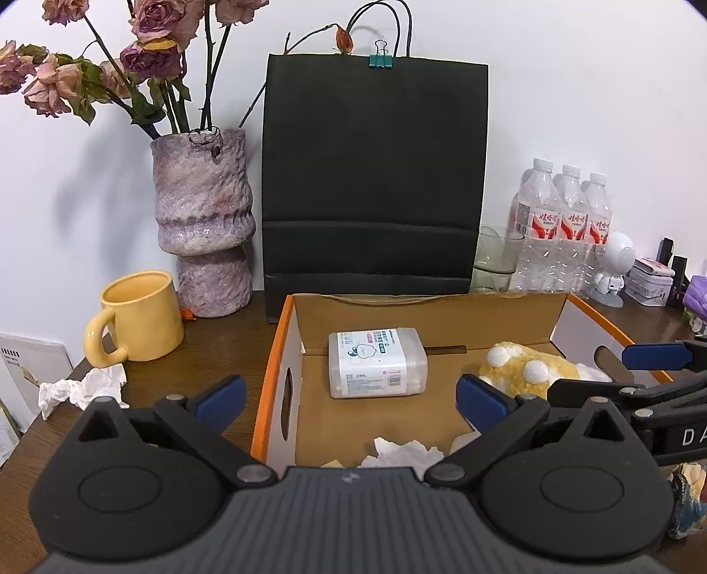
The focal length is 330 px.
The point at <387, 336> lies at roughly 30.0 centimetres from the camera.
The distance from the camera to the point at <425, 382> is 27.8 centimetres.
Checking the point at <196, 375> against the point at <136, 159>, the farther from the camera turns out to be the point at <136, 159>.
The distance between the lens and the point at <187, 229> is 34.5 centimetres.
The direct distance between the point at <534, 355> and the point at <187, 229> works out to 37.7 centimetres.
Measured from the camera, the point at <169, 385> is 29.0 centimetres away.
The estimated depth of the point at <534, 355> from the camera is 23.5 centimetres.
